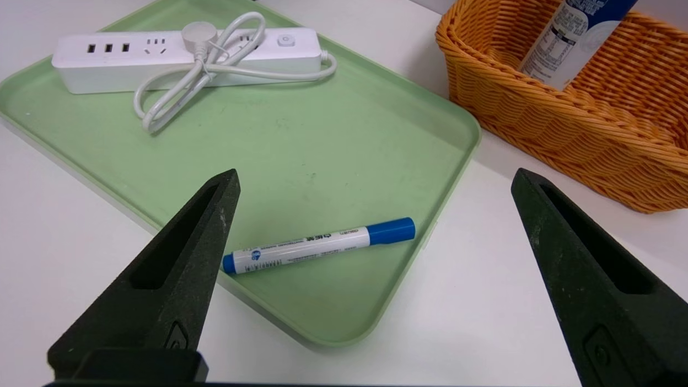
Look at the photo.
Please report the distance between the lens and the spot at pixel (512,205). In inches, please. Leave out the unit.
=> 12.7
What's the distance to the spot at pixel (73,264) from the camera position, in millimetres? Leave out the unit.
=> 252
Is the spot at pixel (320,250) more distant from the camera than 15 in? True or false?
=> False.
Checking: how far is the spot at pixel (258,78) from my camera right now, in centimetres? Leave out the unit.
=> 36.5
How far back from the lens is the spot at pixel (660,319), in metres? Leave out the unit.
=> 0.065
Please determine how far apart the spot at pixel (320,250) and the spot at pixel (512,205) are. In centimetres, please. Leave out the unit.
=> 18.2
